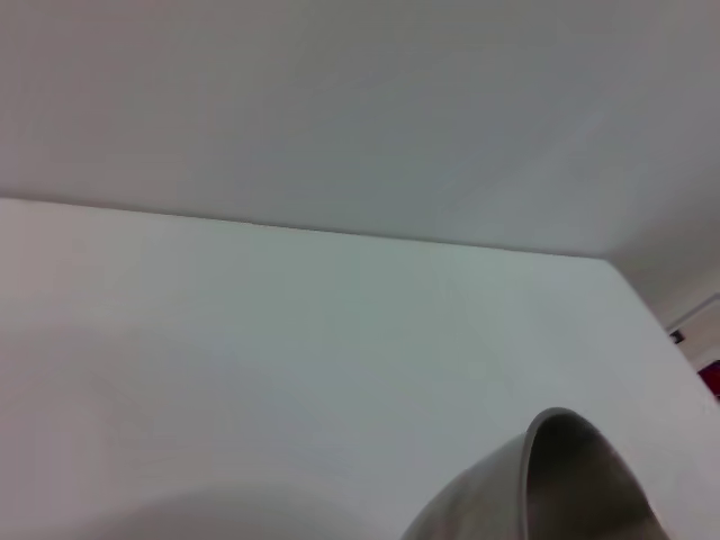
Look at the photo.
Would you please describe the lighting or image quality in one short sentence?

The lighting is dim and soft, and the image looks slightly blurry.

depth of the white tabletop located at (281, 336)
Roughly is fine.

About 452mm.

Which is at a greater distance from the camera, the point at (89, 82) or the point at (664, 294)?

The point at (664, 294).

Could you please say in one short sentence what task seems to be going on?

No clear task can be made out, as the view shows mostly a bare white surface with a grey, curved-rim object at the bottom edge.

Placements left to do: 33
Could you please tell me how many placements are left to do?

33 placements

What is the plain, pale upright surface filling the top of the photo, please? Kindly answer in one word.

Wall

